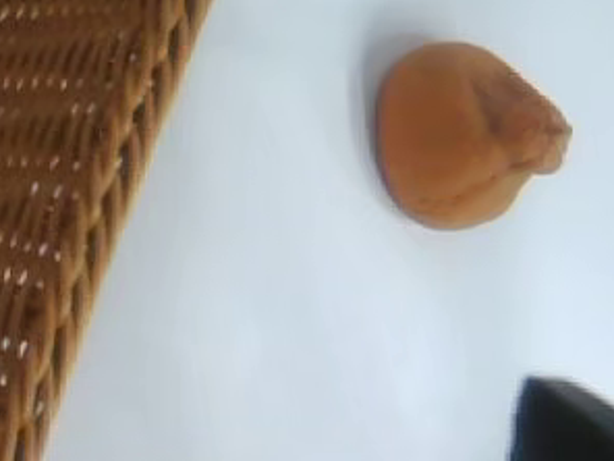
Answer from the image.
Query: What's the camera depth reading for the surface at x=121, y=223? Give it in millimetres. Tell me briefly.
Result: The camera depth at the surface at x=121, y=223 is 243 mm.
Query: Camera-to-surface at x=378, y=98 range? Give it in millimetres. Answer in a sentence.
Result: The distance between the lens and the surface at x=378, y=98 is 483 mm.
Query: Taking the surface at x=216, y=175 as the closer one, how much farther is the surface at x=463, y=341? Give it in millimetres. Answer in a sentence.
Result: The depth of the surface at x=463, y=341 minus the depth of the surface at x=216, y=175 comes out to 125 mm.
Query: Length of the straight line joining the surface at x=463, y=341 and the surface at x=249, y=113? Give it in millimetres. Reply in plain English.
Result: Straight-line distance, the surface at x=463, y=341 to the surface at x=249, y=113: 179 mm.
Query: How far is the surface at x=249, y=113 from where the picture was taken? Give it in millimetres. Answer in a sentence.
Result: Seen from the camera, the surface at x=249, y=113 lies at a depth of 423 mm.
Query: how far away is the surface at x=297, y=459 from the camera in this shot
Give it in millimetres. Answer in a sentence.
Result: Looking through the camera, the surface at x=297, y=459 is about 443 mm away.
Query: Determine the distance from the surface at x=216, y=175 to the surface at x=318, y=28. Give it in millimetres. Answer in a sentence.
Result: The surface at x=216, y=175 and the surface at x=318, y=28 are 88 mm apart.
